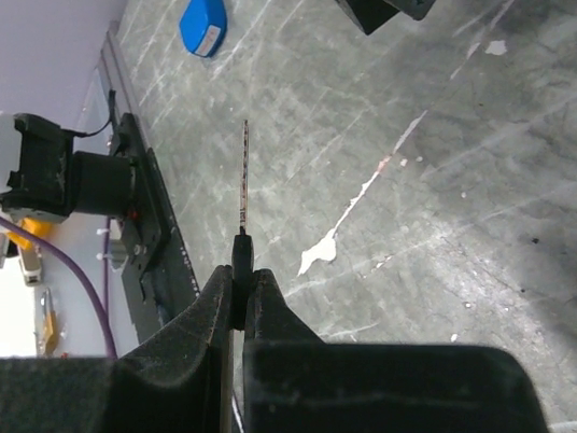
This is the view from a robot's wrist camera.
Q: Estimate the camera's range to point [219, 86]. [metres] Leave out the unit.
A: 0.378
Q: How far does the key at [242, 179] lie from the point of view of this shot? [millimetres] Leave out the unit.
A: 325
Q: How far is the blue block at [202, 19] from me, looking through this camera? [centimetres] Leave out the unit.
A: 37.0
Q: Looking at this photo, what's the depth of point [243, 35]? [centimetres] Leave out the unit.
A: 35.4
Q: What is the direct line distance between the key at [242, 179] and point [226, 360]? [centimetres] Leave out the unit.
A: 25.1
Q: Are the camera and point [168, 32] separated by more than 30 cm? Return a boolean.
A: true
